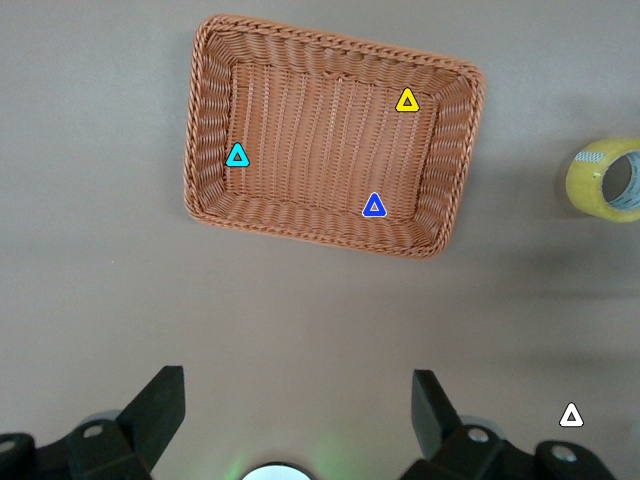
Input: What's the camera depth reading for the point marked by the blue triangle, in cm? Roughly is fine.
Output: 55 centimeters
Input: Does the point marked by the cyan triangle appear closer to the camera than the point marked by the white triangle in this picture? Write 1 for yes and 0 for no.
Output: 1
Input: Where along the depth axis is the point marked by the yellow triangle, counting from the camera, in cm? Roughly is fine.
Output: 51 centimeters
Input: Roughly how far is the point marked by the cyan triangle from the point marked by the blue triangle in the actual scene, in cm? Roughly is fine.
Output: 20 centimeters
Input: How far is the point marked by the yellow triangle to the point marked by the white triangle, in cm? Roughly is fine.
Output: 59 centimeters
